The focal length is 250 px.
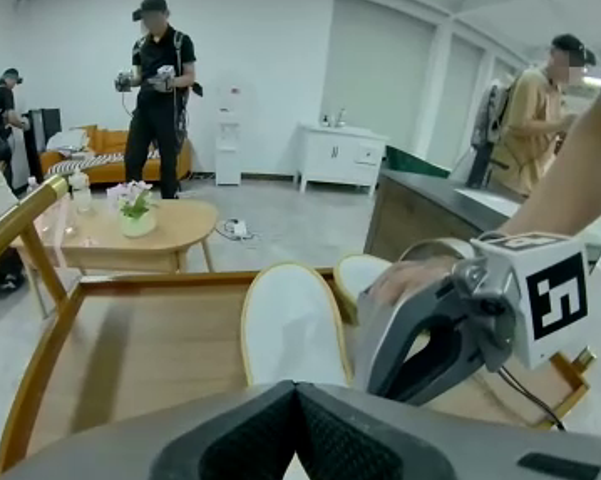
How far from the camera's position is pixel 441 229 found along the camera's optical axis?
1.853 feet

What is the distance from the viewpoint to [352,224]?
235.0cm

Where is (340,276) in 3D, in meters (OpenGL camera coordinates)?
(0.053, -0.048, -0.327)

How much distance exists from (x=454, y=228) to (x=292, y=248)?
135.5 centimetres

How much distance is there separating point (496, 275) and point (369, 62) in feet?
12.22

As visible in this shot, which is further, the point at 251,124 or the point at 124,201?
the point at 251,124

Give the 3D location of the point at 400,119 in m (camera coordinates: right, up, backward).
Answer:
(1.436, 1.746, -3.389)

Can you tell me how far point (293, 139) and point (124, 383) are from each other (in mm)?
3288

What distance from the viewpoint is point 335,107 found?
10.288 ft

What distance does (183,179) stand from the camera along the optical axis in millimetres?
2972

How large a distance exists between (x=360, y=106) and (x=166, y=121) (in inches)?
99.82

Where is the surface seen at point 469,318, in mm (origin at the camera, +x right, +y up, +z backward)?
(124, -55, -161)

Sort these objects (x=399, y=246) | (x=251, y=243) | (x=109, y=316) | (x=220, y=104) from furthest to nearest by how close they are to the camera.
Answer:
(x=220, y=104)
(x=251, y=243)
(x=399, y=246)
(x=109, y=316)

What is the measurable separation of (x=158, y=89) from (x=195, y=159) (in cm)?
162.4

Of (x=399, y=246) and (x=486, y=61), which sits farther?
(x=486, y=61)

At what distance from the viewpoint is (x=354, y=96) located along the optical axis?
10.214 ft

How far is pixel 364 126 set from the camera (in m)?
3.33

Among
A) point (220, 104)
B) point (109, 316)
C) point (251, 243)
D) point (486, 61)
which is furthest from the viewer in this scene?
point (486, 61)

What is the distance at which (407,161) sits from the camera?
303.7 cm

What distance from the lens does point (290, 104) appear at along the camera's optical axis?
2939 millimetres

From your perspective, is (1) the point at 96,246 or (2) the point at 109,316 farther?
(1) the point at 96,246

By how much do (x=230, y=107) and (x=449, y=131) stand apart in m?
3.28

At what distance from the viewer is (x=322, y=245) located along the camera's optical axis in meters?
1.91
